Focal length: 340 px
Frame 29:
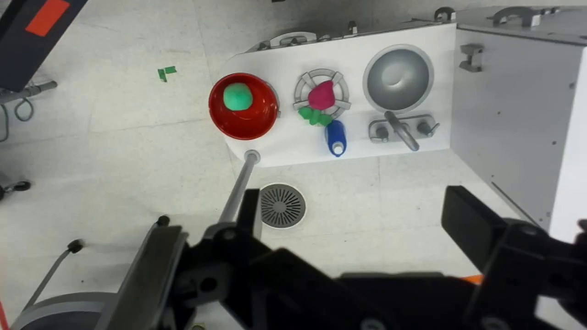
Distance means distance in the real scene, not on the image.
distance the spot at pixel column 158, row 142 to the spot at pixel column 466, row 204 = 141 cm.
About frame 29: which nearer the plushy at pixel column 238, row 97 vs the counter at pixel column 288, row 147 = The plushy.
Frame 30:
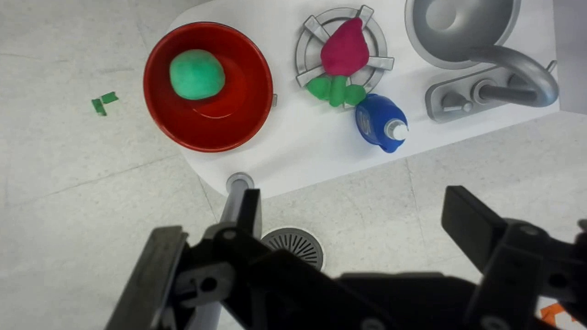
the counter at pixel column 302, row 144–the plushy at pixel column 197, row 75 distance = 18 cm.
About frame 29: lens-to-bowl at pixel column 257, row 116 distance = 81 cm.
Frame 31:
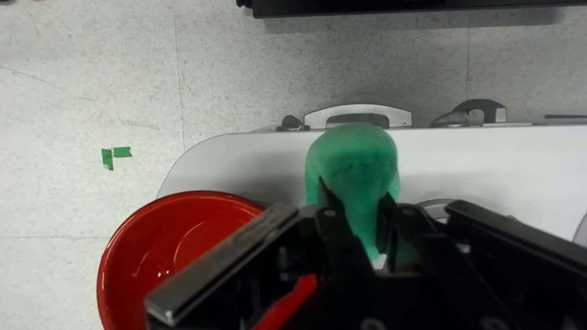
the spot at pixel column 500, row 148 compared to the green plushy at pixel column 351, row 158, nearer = The green plushy at pixel column 351, row 158.
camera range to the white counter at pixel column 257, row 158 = 28 cm.
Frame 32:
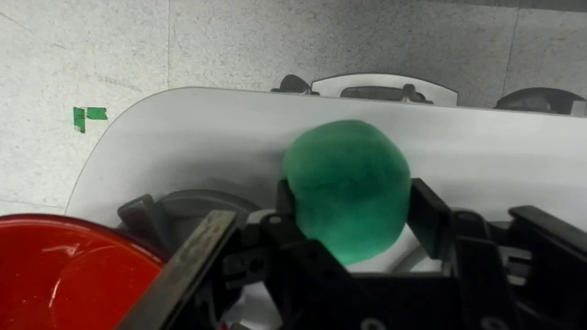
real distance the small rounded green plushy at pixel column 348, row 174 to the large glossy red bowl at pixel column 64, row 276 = 15 cm.
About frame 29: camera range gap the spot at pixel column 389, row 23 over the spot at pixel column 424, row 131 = 34 cm.
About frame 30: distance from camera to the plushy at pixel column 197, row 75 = 40 cm.
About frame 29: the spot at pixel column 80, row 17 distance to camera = 121 cm.
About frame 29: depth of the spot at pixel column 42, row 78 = 131 cm.
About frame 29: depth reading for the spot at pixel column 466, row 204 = 14 cm.
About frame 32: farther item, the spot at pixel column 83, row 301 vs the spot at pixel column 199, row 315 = The spot at pixel column 83, row 301.
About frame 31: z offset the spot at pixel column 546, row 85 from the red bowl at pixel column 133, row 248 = 42 cm.
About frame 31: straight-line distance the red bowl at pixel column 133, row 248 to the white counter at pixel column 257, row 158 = 11 cm.
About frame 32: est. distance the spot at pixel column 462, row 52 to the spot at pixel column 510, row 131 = 48 cm.
